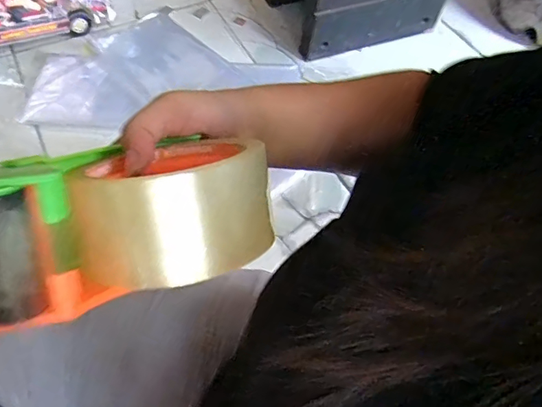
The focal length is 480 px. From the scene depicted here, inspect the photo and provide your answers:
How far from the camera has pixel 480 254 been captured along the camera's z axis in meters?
0.34

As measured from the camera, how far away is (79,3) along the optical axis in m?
0.80

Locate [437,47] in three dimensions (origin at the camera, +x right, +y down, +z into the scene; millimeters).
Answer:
(341, -323, 1008)

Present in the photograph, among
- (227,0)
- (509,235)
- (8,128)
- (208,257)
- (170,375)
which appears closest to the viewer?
(208,257)

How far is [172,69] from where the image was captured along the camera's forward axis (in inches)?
32.00

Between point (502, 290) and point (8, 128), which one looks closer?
point (502, 290)

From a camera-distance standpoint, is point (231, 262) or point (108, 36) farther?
point (108, 36)

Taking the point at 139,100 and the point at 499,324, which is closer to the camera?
the point at 499,324

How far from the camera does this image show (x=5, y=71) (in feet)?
2.66

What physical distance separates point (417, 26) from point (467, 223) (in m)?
0.71

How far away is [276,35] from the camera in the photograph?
0.91 m

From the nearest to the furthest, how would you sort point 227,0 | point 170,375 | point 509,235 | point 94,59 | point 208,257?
point 208,257 → point 509,235 → point 170,375 → point 94,59 → point 227,0

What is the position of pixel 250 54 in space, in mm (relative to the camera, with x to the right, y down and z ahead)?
(-40, -278, 876)

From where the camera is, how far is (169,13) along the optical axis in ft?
2.96

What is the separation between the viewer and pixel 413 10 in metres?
0.89

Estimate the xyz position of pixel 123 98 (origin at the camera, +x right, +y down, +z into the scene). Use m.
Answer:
(-0.246, -0.174, 0.764)

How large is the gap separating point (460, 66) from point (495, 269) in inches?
5.91

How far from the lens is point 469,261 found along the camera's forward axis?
1.110ft

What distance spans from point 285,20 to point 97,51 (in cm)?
36.0

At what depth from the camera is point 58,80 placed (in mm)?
785

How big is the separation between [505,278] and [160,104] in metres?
0.25

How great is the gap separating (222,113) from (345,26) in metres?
0.66

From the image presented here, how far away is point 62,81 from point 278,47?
398mm
